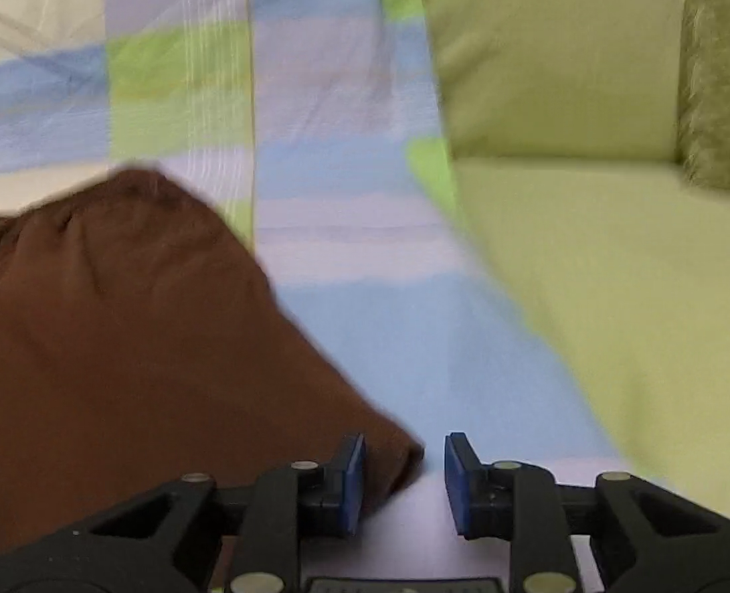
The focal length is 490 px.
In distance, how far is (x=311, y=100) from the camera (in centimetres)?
49.7

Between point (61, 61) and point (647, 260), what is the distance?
656 millimetres

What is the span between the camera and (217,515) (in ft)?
0.264

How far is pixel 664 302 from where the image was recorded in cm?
34.8

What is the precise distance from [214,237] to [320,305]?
0.094m

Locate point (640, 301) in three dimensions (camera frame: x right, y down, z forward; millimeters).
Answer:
(218, 2, 351)

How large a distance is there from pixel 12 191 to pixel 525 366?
0.551m

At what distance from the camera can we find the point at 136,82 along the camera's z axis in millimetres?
473

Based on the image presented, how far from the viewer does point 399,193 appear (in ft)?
1.367

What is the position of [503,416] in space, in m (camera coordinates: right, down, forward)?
(0.055, 0.048, 0.188)

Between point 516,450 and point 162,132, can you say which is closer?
point 516,450

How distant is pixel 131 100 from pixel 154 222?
25.4cm

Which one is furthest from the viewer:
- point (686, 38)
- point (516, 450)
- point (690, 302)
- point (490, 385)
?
point (686, 38)

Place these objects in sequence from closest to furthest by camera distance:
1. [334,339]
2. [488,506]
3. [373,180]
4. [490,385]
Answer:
[488,506] < [490,385] < [334,339] < [373,180]

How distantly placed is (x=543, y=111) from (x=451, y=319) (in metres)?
0.453

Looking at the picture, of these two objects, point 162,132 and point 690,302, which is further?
point 162,132

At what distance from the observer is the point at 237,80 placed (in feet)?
1.594

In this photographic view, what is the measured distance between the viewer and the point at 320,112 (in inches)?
19.72

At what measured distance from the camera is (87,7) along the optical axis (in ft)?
1.407

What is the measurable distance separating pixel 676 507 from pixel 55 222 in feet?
1.364

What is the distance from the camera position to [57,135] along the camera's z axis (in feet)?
1.539

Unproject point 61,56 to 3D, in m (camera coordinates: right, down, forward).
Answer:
(-0.351, -0.277, 0.443)
